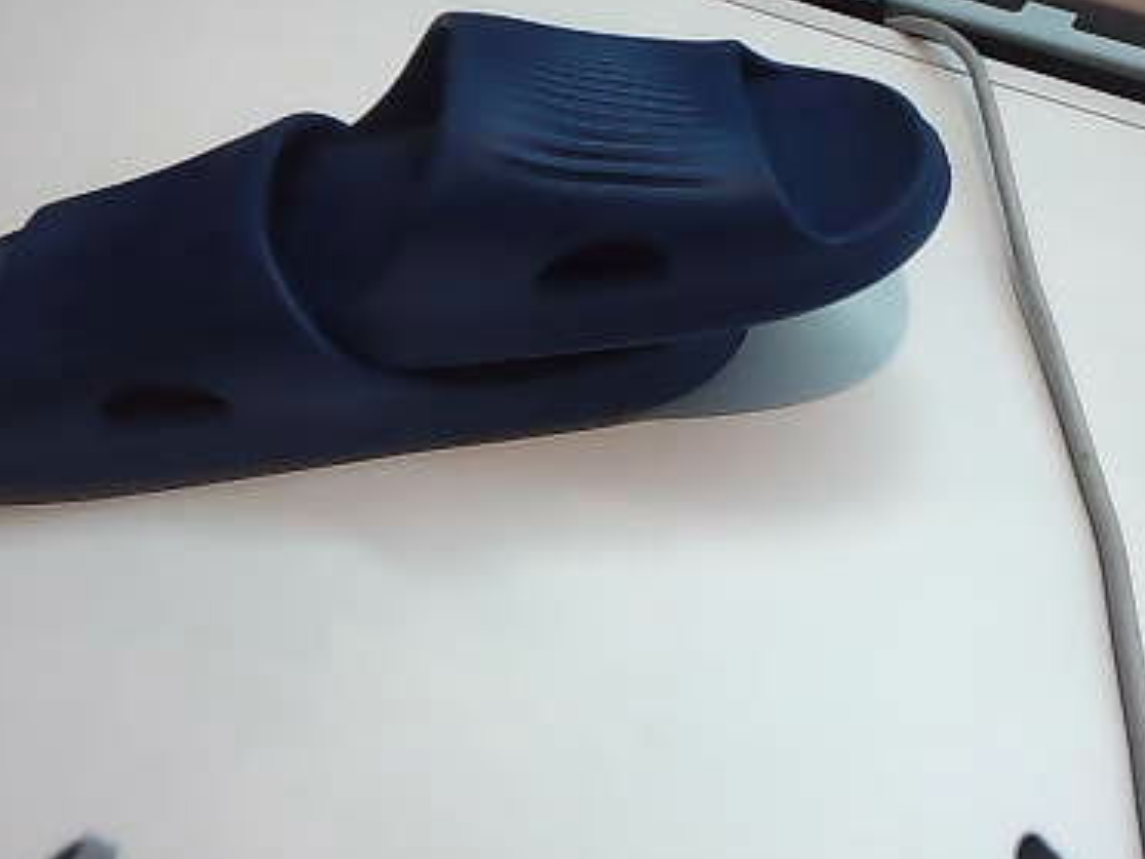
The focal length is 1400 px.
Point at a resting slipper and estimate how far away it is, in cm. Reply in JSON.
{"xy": [223, 315], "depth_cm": 40.0}
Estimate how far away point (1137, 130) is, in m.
0.557
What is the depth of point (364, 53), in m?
0.599
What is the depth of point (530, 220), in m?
0.380
